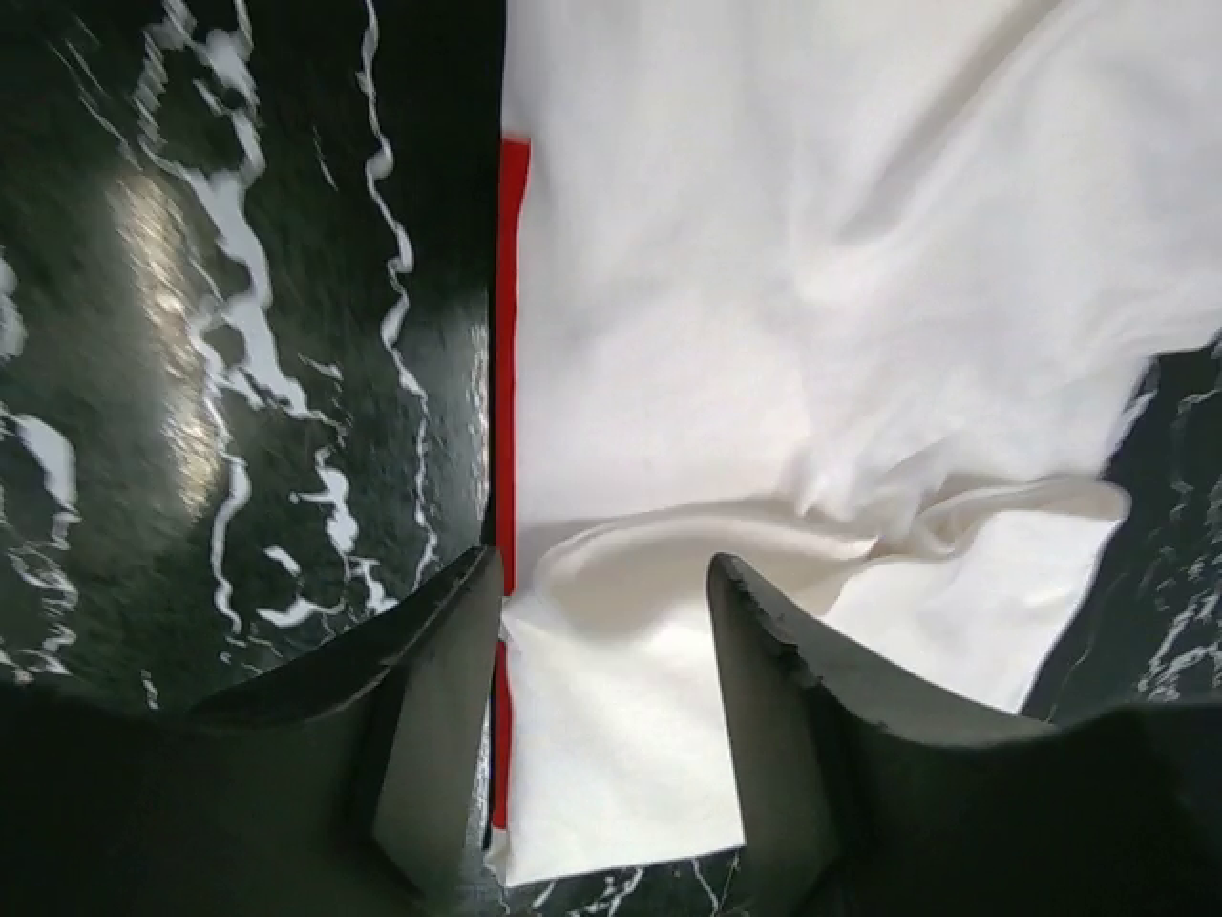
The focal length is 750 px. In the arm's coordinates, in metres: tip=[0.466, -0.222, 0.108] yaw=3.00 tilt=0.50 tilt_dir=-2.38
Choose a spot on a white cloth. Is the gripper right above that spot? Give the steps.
White cloth: at (863, 256)
Spot straight below the gripper: (527, 422)
Gap right in the image ≈ 0.108 m
Gap up in the image ≈ 0.039 m
Image right, in the arm's axes = (cos(yaw), sin(yaw)) = (cos(3.00), sin(3.00)) = (-0.990, 0.141)
Image up, in the arm's axes = (-sin(yaw), cos(yaw)) = (-0.141, -0.990)
Move = gap right × image right + gap up × image up = 0.108 × (-0.990, 0.141) + 0.039 × (-0.141, -0.990) = (-0.112, -0.023) m
Goal = tip + move = (0.466, -0.222) + (-0.112, -0.023) = (0.354, -0.245) m
Distance to move = √((-0.112)² + (-0.023)²) = 0.114 m
Lined up (within 0.02 m)? 0.114 ≥ 0.02, so no
